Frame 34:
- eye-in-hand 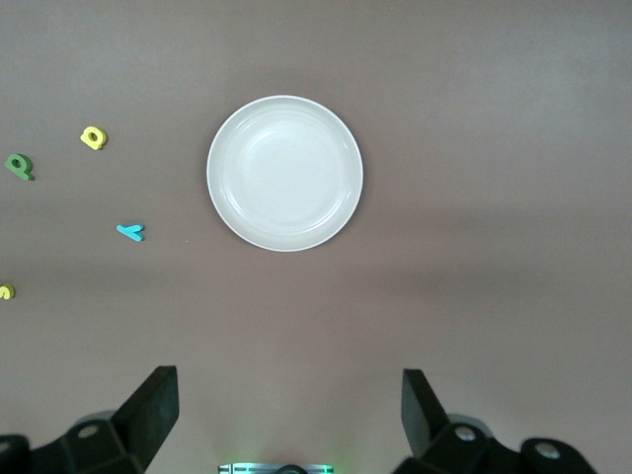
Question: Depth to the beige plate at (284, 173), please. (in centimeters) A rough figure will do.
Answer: 50 centimetres

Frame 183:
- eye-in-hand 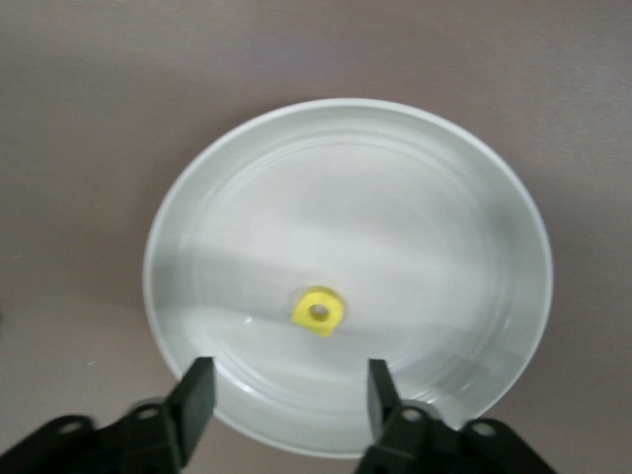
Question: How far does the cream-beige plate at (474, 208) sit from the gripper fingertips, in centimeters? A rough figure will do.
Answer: 12 centimetres

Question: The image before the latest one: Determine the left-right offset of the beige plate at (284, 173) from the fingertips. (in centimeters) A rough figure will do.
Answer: Left by 3 centimetres

